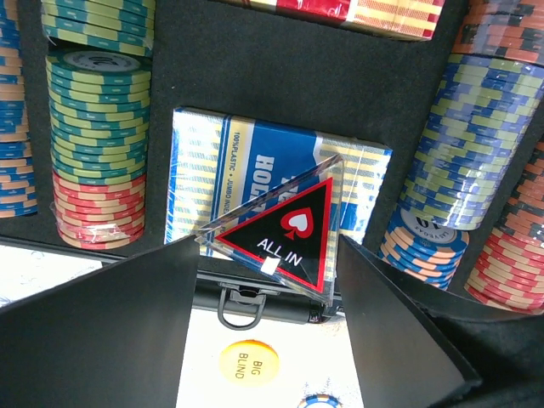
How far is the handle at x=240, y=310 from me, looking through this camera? Approx. 21.8 centimeters.
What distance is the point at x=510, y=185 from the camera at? Approx. 15.0 centimeters.
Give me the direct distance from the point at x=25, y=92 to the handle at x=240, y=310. Approx. 16.4 centimeters.
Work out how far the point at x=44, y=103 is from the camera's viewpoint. Approx. 13.7 centimeters.
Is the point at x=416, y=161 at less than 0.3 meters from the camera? Yes.
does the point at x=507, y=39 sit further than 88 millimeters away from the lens Yes.
